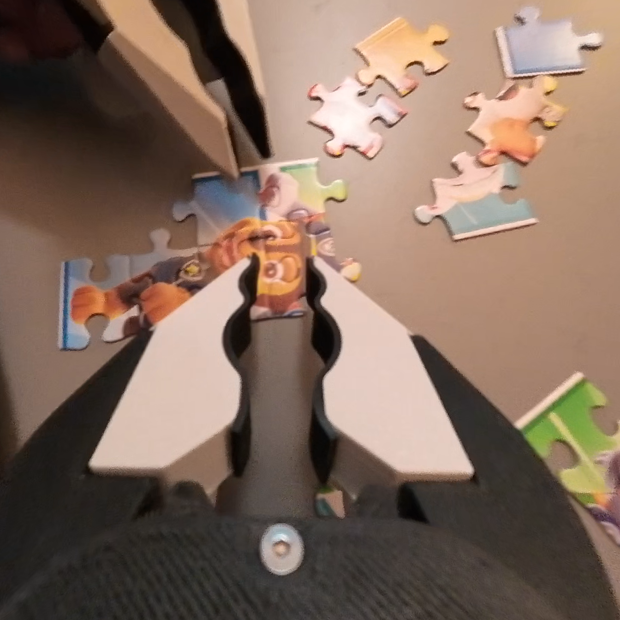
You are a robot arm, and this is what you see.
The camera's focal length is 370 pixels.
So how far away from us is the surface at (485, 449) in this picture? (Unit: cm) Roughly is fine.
7 centimeters.
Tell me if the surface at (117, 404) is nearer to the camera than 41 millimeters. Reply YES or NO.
NO.
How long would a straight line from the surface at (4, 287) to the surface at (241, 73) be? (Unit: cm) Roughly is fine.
15 centimeters.
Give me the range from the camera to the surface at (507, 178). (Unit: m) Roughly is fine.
0.18 meters.
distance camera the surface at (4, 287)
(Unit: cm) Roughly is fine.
17 centimeters.
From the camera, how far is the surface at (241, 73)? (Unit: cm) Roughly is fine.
15 centimeters.
